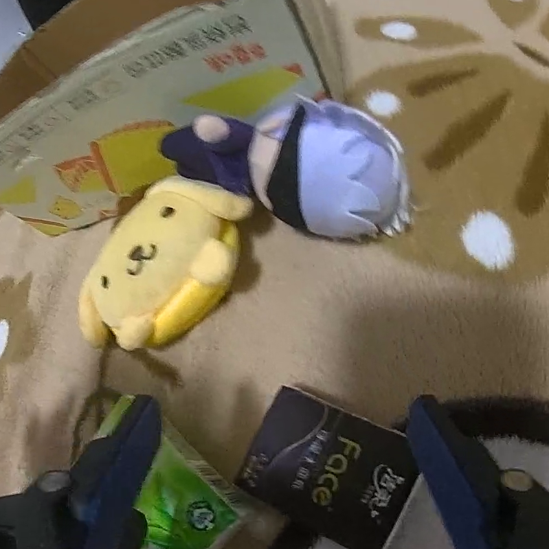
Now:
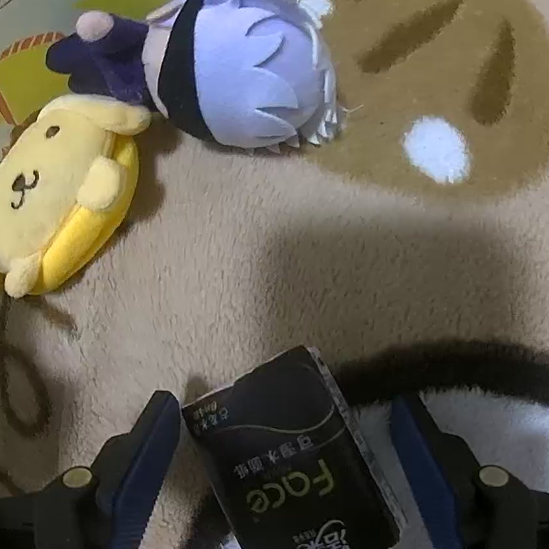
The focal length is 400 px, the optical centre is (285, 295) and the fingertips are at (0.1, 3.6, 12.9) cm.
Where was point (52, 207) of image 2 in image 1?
[167, 277]
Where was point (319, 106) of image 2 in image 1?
[395, 207]
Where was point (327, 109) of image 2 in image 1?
[400, 208]
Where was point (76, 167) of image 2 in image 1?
[190, 245]
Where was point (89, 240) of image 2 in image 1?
[196, 307]
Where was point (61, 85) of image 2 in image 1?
[168, 167]
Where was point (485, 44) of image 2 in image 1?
[529, 139]
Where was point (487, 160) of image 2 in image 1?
[529, 247]
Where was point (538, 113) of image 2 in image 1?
out of view
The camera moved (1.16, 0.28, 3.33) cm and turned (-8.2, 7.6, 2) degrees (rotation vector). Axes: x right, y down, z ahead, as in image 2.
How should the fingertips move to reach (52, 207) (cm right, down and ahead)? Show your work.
In image 1: (167, 277)
Lens distortion: too large to triangulate
Depth ~ 12.9 cm
Right of the camera ~ -8.7 cm
Down from the camera ~ -3.3 cm
From the fingertips = (right, down, depth) - fingertips = (-8.7, -3.3, 12.9) - (0.1, 3.6, 12.9) = (-8.8, -6.9, 0.0) cm
Is that point where the fingertips would close? no
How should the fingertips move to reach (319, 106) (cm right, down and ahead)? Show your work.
In image 1: (395, 207)
Lens distortion: too large to triangulate
Depth ~ 11.8 cm
Right of the camera ~ 1.1 cm
Down from the camera ~ -6.1 cm
From the fingertips = (right, down, depth) - fingertips = (1.1, -6.1, 11.8) - (0.1, 3.6, 12.9) = (1.0, -9.7, -1.1) cm
Is that point where the fingertips would close? no
